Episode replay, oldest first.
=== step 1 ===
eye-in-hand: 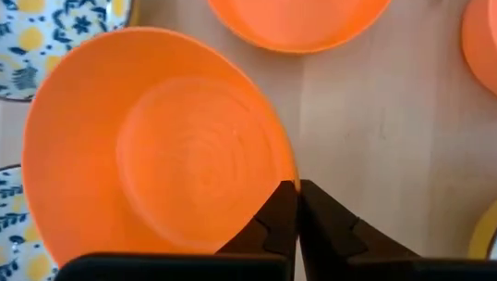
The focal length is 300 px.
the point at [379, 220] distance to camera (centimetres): 21
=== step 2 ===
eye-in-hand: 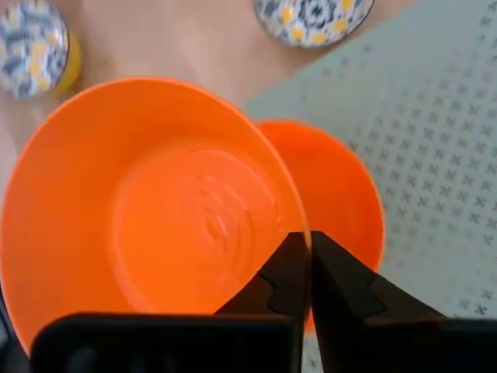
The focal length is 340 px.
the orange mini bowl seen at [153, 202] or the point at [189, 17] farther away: point at [189, 17]
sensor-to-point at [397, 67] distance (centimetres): 36
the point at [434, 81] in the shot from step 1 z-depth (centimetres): 21
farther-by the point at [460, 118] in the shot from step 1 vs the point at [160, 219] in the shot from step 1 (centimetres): 6
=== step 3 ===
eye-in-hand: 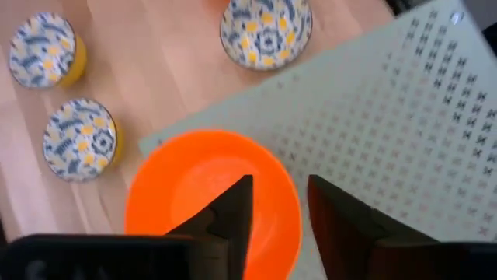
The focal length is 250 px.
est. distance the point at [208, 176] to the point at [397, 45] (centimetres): 20
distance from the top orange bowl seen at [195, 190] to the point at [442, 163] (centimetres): 21
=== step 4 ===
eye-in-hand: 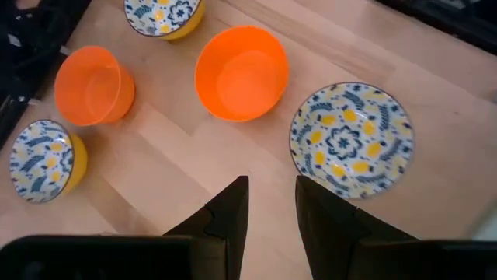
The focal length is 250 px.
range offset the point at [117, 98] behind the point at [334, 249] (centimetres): 29
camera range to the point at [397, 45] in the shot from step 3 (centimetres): 23
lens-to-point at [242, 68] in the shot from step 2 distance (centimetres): 41
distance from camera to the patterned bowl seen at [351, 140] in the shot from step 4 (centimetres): 31
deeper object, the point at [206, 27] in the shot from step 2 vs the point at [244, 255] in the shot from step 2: point at [206, 27] in the shot from step 2
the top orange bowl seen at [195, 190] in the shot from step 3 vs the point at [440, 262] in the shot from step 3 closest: point at [440, 262] in the shot from step 3
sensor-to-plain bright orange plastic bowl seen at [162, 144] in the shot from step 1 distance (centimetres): 15
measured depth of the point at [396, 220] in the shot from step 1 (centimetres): 21
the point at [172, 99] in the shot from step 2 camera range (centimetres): 12
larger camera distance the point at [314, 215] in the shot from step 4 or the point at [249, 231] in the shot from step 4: point at [249, 231] in the shot from step 4
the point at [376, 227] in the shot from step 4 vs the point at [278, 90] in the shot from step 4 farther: point at [278, 90] in the shot from step 4
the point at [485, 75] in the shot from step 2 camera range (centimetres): 34
